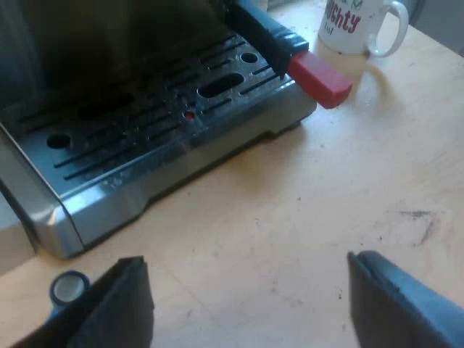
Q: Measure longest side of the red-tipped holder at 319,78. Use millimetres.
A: About 49 millimeters.
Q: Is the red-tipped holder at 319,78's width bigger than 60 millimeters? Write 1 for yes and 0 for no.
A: 0
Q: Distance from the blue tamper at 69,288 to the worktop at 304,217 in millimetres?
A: About 228 millimeters.
